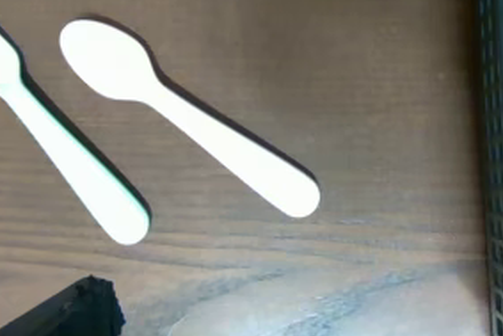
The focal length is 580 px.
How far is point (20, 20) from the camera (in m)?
0.314
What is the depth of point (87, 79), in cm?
30.8
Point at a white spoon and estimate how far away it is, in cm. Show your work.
Location: (107, 54)
Edge pixels: (62, 30), (319, 195)
Span in the image = sqrt((319 - 62)^2 + (195 - 30)^2) = 305 px
Actual span ≈ 16.4 cm
Distance from the camera = focal length * actual span / span in the image = 580 * 16.4 / 305 = 31.2 cm
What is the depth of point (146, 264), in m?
0.301
